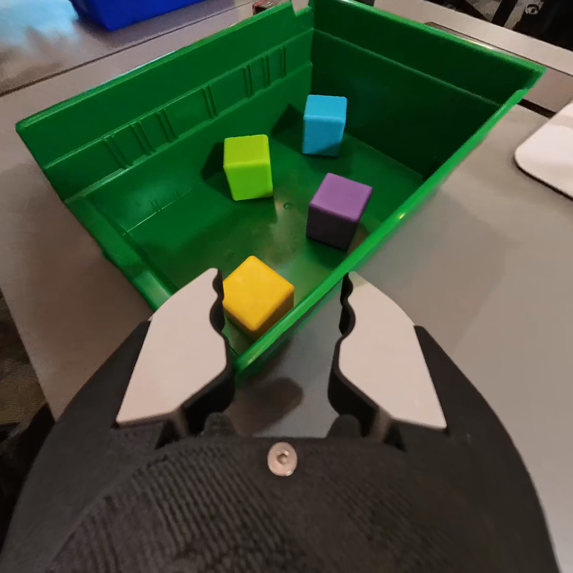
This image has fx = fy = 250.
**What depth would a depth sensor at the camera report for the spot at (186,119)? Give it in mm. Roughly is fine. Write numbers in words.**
two hundred eighteen millimetres

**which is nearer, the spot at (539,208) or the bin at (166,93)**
the bin at (166,93)

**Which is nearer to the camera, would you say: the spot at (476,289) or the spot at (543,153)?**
the spot at (476,289)

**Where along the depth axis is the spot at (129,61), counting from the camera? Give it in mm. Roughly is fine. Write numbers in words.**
three hundred eighty-three millimetres

